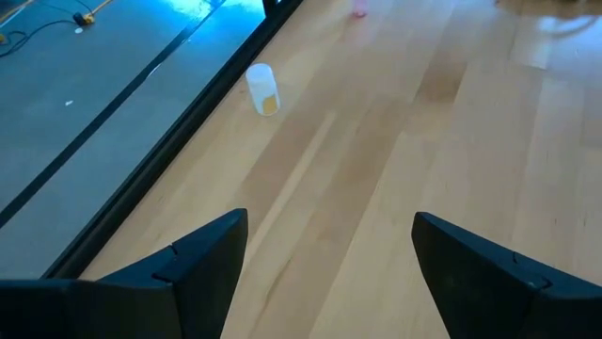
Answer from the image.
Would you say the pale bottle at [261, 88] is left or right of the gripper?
Left.
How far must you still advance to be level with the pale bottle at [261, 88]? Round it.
0.28 m.
